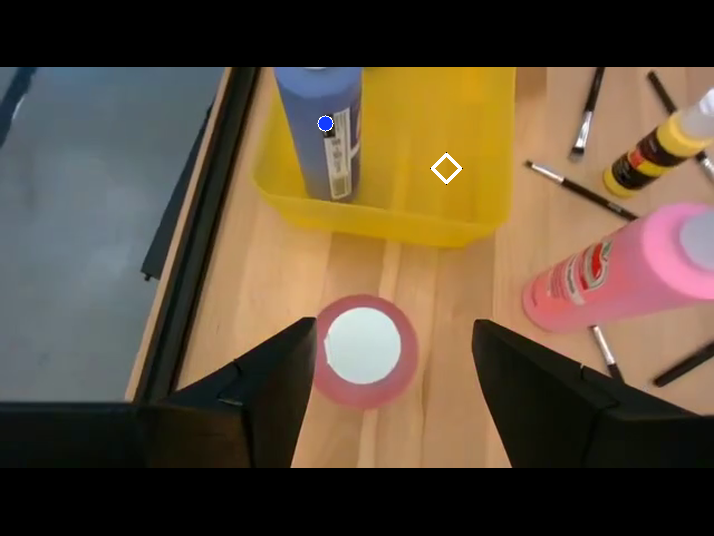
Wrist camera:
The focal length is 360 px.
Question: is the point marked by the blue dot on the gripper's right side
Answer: no

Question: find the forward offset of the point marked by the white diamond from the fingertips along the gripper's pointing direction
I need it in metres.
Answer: around 0.249 m

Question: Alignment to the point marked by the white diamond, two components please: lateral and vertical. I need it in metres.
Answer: 0.069 m right, then 0.031 m up

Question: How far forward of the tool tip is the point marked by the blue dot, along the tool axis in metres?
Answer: around 0.131 m

